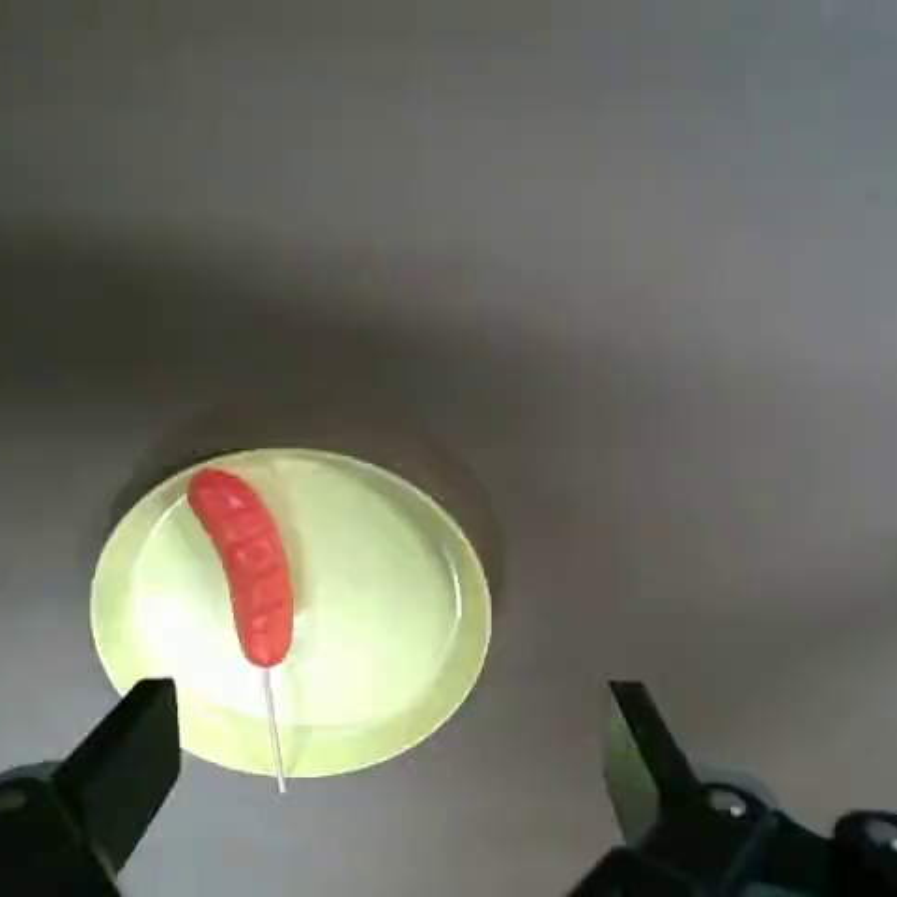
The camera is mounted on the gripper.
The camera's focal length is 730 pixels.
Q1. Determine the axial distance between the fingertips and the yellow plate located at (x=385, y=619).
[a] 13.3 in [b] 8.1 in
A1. b

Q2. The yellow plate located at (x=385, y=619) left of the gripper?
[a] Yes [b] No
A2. a

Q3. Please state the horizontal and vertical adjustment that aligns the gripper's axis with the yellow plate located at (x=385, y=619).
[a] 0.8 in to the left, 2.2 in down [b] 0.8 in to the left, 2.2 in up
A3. a

